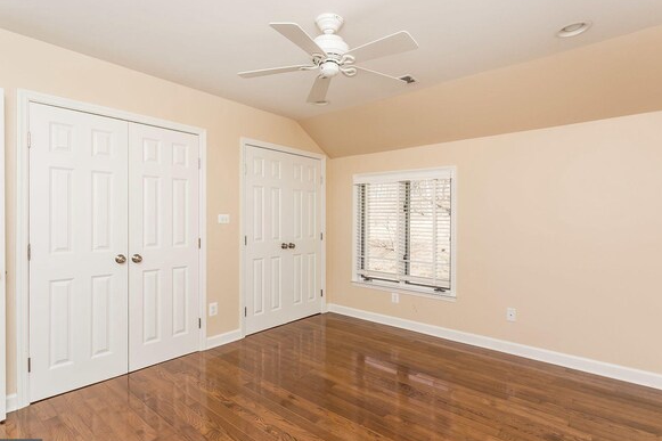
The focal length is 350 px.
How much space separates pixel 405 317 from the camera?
4261mm

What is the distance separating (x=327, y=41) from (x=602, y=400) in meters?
3.13

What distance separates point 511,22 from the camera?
219 centimetres

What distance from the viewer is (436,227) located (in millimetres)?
4069

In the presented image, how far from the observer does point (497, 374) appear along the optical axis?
302cm

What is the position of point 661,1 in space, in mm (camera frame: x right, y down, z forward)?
(1802, -1193, 1955)

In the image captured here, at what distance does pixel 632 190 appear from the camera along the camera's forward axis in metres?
2.93

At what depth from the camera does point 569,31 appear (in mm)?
2275

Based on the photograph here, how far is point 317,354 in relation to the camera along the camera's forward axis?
3.41 metres

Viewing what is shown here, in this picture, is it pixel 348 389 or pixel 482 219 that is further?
pixel 482 219

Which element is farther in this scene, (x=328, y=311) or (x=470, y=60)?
(x=328, y=311)

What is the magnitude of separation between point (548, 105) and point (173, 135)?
10.9ft

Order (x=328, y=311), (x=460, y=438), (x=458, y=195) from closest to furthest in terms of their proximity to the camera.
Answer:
(x=460, y=438) → (x=458, y=195) → (x=328, y=311)

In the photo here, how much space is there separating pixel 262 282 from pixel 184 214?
123cm

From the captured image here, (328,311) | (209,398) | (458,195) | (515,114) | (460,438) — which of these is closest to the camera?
(460,438)

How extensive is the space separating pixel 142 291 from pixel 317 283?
7.57 feet

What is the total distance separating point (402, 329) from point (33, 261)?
11.7ft

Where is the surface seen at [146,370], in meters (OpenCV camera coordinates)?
(-1.59, 1.29, 3.03)

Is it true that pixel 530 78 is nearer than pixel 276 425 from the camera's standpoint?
No

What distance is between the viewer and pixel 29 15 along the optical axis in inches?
86.2

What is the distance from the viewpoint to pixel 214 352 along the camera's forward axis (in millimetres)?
3443

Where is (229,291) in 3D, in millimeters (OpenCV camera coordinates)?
(-1078, 752, 3750)

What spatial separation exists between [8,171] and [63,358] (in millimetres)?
1393
